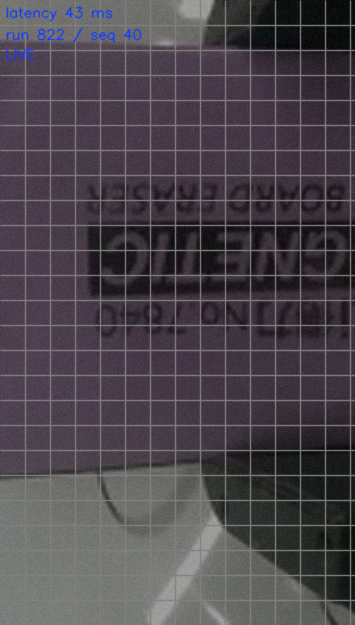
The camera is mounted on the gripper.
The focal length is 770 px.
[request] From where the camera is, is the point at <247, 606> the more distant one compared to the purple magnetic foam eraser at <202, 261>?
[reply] Yes.
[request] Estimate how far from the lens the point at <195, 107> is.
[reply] About 8.5 cm.
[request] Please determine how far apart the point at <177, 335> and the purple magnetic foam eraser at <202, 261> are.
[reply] About 0.9 cm.
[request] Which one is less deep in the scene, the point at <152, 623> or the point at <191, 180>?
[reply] The point at <191, 180>.
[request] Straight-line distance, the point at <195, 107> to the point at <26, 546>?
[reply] About 10.1 cm.
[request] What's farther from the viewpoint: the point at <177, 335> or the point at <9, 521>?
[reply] The point at <9, 521>.
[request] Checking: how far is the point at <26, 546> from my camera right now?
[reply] About 15.2 cm.
